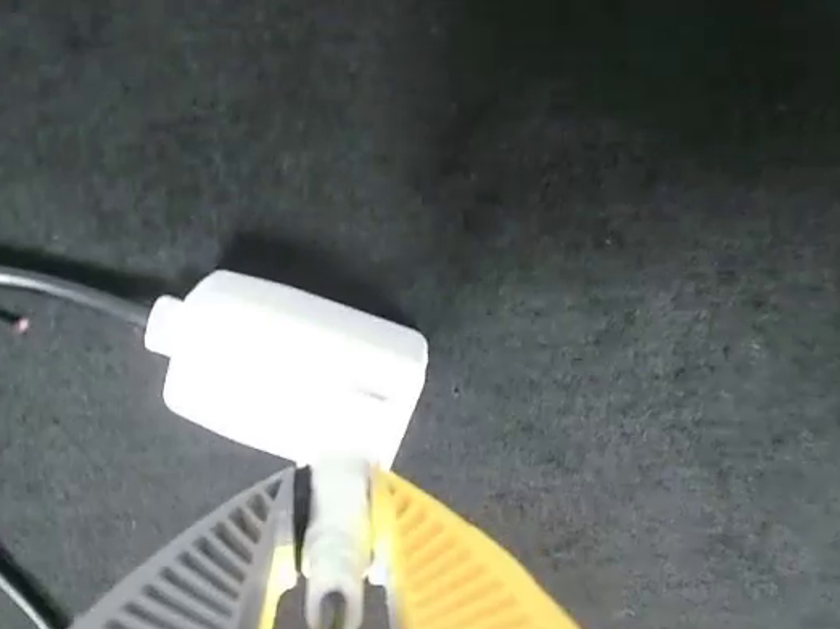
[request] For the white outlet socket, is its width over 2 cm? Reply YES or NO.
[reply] YES
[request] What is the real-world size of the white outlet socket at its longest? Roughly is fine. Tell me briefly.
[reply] My estimate is 6 cm.
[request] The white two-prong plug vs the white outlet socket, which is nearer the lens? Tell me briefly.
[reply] Closer: the white two-prong plug
